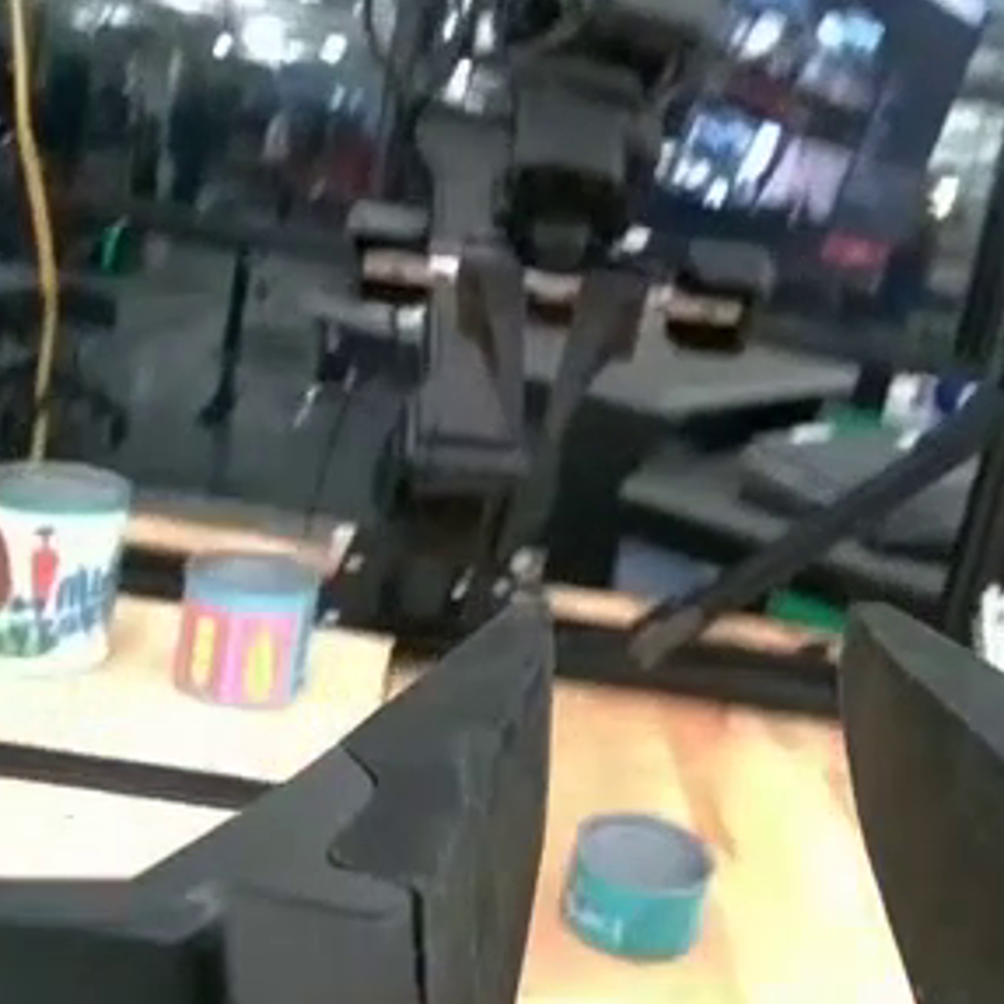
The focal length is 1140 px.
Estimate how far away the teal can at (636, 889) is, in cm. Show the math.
True span ≈ 6.4 cm
Edge pixels: (622, 957), (652, 817)
Apparent span = √((652 − 622)² + (957 − 817)²) = 143 px
Distance from the camera = focal length × true span ÷ apparent span = 1140 × 6.4 ÷ 143 = 51.0 cm
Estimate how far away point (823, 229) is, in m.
1.233
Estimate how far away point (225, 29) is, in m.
3.123
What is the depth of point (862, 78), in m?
1.177
